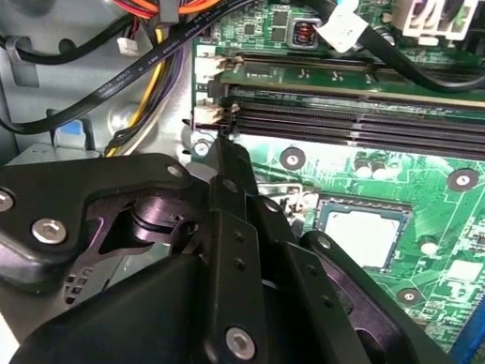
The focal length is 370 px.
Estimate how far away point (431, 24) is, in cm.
11.6
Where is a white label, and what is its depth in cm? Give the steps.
Location: (343, 28)
Edges: (330, 17), (357, 41)
Size in pixels = sqrt((357 - 330)^2 + (41 - 17)^2) = 36 px
Physical size ≈ 1.3 cm
Depth = focal length * physical size / size in pixels = 370 * 1.3 / 36 = 13.4 cm
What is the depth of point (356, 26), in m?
0.129
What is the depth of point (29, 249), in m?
0.066
